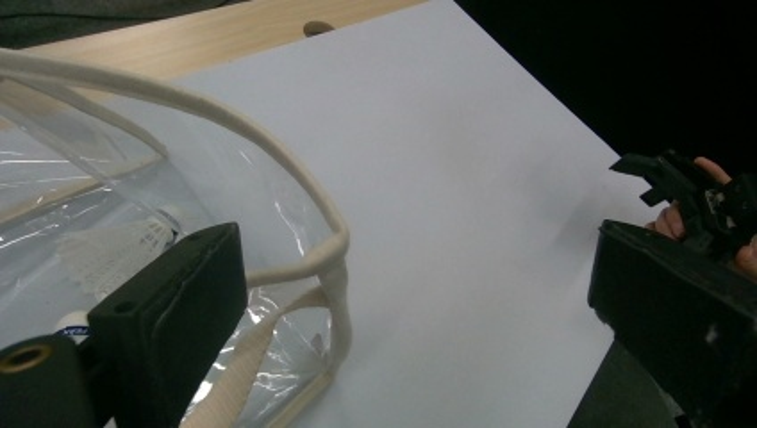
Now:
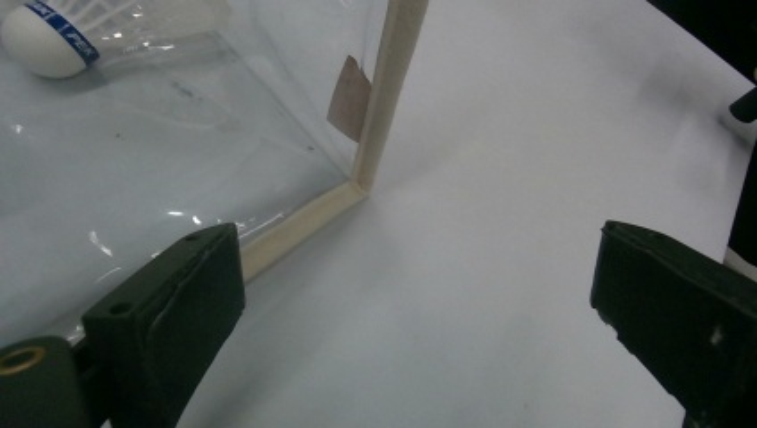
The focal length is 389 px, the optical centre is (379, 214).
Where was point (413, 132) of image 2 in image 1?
[368, 318]
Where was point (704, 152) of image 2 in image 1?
hidden
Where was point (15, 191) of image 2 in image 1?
hidden
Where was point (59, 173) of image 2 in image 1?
hidden
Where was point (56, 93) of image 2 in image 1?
hidden
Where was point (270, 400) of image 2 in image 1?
out of view
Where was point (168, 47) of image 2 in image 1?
hidden
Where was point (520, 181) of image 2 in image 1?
[439, 345]
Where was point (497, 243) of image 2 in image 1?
[414, 400]
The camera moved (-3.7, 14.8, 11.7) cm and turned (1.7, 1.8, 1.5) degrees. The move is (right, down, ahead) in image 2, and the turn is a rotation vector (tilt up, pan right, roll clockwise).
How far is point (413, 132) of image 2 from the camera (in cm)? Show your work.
In image 1: (368, 318)
Lens distortion: small
Corrected for the turn = (368, 318) rotated by (-1.7, -1.8, -1.5) degrees = (359, 331)
Parallax in y = 331 − 132 = 199 px
Pixels from centre = 331 − 214 = 117 px
Depth = (focal length × move down − pixels from centre × move ahead) / parallax = (389 × 14.8 − 117 × 11.7) / 199 = (5757.2 − 1368.9) / 199 = 4388.3 / 199 = 22.1 cm
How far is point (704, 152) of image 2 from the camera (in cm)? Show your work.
In image 1: hidden, so can't triangulate
Estimated depth ≈ 33.2 cm
